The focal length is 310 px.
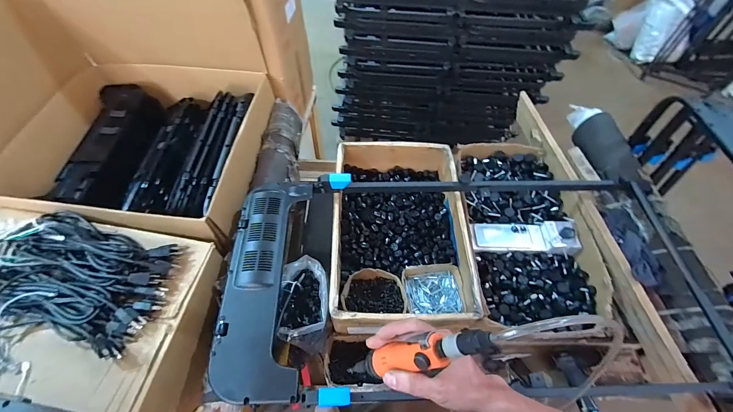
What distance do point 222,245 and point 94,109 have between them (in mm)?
727

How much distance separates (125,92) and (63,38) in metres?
0.192

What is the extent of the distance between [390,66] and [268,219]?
1144 mm

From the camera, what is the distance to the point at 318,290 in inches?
29.36

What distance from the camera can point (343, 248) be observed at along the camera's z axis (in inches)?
35.30

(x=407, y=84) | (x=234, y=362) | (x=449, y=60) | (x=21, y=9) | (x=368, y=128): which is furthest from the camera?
(x=368, y=128)

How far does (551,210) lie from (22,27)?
155.5 centimetres

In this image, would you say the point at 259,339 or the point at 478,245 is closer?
the point at 259,339

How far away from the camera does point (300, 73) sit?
121.1 cm

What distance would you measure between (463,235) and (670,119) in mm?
776

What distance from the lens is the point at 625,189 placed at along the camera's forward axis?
872 mm

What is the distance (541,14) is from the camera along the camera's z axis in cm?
172.5

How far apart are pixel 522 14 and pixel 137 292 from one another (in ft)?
7.711

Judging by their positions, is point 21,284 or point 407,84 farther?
point 407,84

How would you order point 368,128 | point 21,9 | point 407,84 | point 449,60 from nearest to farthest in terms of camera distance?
1. point 21,9
2. point 449,60
3. point 407,84
4. point 368,128

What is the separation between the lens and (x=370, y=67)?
1.583 meters

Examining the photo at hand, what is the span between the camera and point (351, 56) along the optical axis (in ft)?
4.998

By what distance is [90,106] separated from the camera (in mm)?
1017

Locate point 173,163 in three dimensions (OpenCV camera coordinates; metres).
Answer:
(-0.572, -0.127, 0.932)

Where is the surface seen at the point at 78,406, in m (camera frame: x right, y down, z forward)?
(-0.493, 0.342, 0.537)

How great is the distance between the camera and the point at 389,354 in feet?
1.348

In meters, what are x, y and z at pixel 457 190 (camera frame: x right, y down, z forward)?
(0.256, -0.044, 0.881)

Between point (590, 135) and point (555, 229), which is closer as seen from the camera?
point (555, 229)
